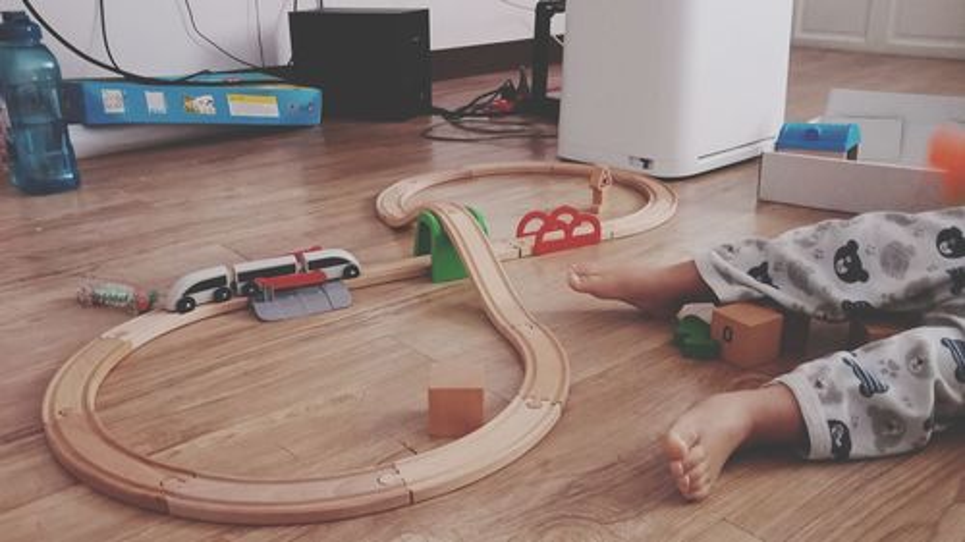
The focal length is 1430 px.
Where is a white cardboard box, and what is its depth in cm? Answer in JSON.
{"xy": [848, 184], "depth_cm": 217.2}
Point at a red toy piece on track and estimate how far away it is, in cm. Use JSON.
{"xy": [560, 230], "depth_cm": 202.4}
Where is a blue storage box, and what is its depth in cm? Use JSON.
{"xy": [193, 101], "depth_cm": 262.8}
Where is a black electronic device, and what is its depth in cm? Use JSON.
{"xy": [365, 60], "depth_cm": 292.9}
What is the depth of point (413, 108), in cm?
300.1
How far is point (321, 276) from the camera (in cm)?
185.5
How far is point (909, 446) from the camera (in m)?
1.516
